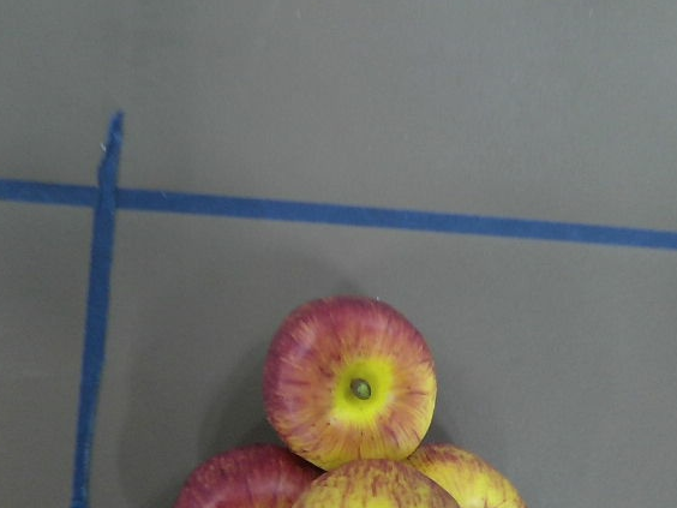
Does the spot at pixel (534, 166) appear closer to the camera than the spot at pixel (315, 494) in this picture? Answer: No
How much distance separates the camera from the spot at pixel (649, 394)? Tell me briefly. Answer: Looks like 0.276 m.
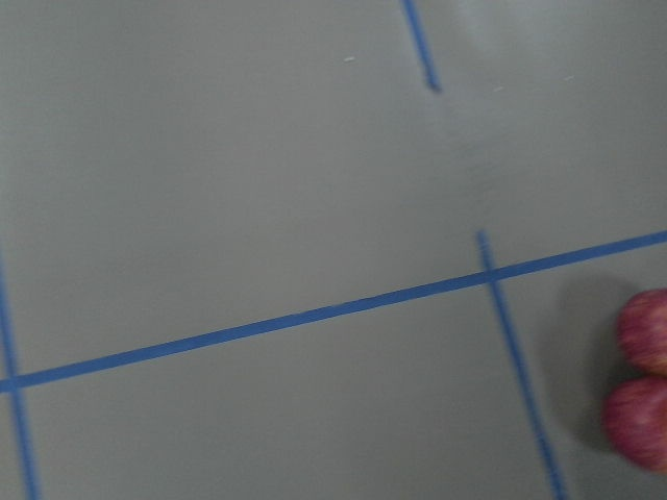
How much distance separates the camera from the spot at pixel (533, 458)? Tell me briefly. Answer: Looks like 0.387 m.
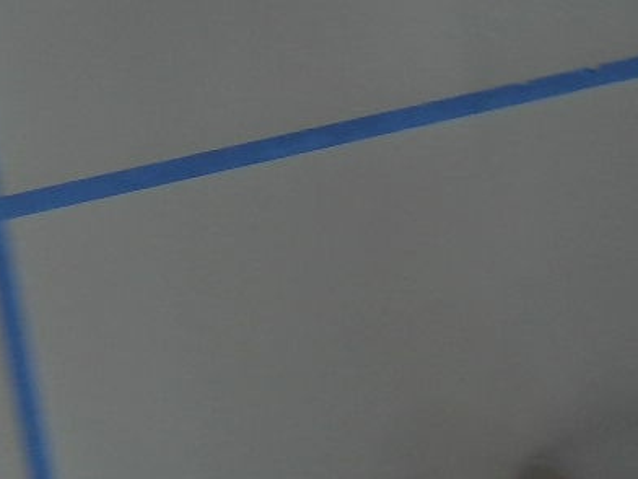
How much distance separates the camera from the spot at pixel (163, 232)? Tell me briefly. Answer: Looks like 0.324 m.
